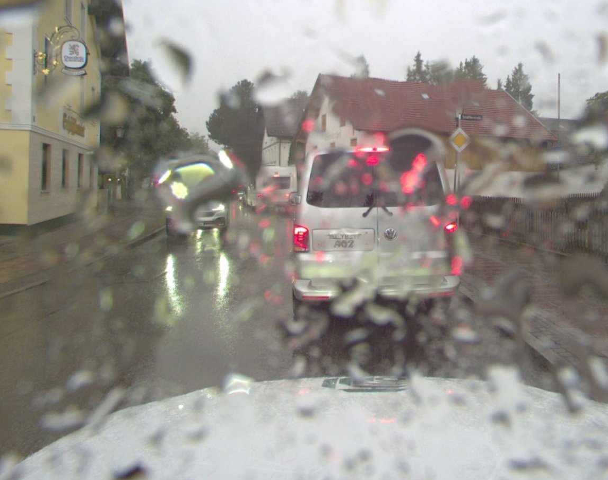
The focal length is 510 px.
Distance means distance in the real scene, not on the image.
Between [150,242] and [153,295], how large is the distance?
26.4 ft

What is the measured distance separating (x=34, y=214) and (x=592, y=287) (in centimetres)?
1353

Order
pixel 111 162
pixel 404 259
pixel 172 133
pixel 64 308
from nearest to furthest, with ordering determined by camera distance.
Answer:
pixel 404 259
pixel 64 308
pixel 111 162
pixel 172 133

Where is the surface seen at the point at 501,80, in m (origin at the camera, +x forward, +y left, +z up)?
(14.23, -5.84, 4.61)

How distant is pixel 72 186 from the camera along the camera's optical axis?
1949 cm

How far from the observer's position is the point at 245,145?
251ft

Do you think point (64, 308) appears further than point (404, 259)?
Yes

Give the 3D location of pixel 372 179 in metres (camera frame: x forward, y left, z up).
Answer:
(5.30, -0.73, 0.63)

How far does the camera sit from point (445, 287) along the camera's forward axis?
5339 mm

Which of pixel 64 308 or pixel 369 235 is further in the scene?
pixel 64 308

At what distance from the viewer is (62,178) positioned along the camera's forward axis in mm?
17827

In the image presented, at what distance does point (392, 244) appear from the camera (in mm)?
5357

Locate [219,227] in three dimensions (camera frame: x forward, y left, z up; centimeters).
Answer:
(1711, 266, 47)

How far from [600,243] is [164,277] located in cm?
733

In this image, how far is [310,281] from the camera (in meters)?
5.39

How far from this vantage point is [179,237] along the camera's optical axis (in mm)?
16690

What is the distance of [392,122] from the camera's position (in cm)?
3216

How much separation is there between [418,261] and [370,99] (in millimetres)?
30658

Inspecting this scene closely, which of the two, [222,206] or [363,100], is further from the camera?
[363,100]

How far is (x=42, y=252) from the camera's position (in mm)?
12492

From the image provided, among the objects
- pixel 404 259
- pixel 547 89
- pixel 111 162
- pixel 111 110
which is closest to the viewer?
pixel 404 259

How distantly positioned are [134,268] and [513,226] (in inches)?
321

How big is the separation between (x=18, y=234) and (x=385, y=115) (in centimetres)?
2389
